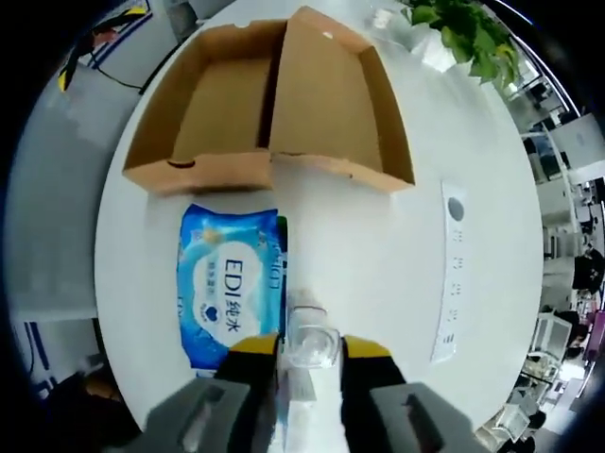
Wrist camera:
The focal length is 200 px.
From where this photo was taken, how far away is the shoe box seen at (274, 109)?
The shoe box seen at (274, 109) lies at roughly 5.4 inches from the camera.
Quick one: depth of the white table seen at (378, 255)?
The depth of the white table seen at (378, 255) is 9.2 inches.
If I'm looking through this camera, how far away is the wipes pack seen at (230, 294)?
The estimated depth of the wipes pack seen at (230, 294) from the camera is 7.1 inches.
